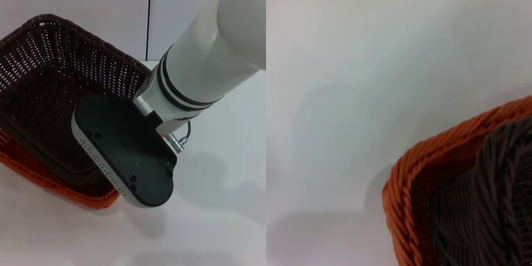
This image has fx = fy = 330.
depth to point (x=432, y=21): 32 centimetres
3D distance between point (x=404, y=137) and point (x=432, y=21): 11 centimetres
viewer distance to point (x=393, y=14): 30 centimetres
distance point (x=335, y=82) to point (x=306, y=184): 9 centimetres
